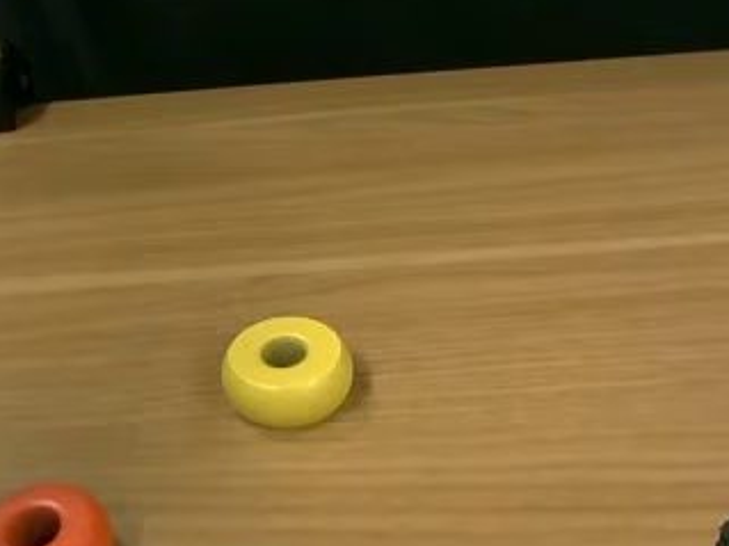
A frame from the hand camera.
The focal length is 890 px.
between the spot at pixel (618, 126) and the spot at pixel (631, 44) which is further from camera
From the camera's viewpoint, the farther of the spot at pixel (618, 126) and the spot at pixel (631, 44) is the spot at pixel (631, 44).
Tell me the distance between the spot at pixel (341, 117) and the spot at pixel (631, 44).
The vector from the spot at pixel (341, 117) to the spot at pixel (631, 44) has a length of 0.283 metres.
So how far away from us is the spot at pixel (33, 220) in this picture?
In camera coordinates, the spot at pixel (33, 220) has a depth of 0.466 metres.
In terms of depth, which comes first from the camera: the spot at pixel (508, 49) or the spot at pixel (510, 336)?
Depth-wise, of the spot at pixel (508, 49) and the spot at pixel (510, 336), the nearer is the spot at pixel (510, 336).
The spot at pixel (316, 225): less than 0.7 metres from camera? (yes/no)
Yes.
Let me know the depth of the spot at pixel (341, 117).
In this image, the depth of the spot at pixel (341, 117) is roughly 0.554 metres.
